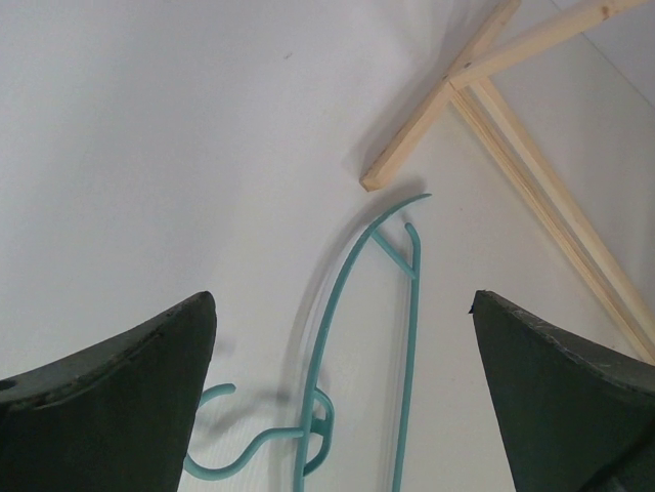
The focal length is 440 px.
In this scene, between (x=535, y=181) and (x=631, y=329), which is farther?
(x=631, y=329)

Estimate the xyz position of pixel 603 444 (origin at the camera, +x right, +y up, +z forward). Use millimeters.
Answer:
(47, -34, 72)

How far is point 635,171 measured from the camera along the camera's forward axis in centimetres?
57.2

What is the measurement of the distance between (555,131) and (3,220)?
51.8 centimetres

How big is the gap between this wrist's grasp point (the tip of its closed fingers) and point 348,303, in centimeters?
20.7

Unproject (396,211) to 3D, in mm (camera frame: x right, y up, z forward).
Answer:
(60, 30, 381)

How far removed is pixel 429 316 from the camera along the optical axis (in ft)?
1.291

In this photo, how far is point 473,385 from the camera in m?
0.416

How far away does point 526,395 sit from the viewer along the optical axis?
104 millimetres

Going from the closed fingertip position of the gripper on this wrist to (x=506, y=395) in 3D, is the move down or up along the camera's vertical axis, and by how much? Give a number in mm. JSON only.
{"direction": "down", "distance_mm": 22}

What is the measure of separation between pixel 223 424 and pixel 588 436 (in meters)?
0.271

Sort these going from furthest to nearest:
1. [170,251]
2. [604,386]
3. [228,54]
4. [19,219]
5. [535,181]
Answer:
[535,181], [228,54], [170,251], [19,219], [604,386]

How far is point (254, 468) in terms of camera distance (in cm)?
31.3

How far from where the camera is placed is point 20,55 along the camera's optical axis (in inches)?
10.21

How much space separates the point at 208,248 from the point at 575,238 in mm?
394

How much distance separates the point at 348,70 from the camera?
14.30 inches

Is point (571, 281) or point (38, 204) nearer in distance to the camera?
point (38, 204)

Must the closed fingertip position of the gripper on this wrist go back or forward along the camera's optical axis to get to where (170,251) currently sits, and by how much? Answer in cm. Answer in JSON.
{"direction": "forward", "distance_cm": 14.3}

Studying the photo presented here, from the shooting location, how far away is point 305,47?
34.6 cm

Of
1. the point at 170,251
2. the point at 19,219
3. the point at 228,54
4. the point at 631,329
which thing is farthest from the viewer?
the point at 631,329

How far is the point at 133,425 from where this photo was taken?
94mm

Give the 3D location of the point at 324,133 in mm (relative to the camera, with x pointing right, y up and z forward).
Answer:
(-2, 89, 350)

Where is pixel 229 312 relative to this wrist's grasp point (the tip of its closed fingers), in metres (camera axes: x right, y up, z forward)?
(-0.073, -0.028, 0.160)

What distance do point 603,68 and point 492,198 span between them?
28.1cm

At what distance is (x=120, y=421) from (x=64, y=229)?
21.5cm

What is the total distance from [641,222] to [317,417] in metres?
0.523

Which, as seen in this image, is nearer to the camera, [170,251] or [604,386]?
[604,386]
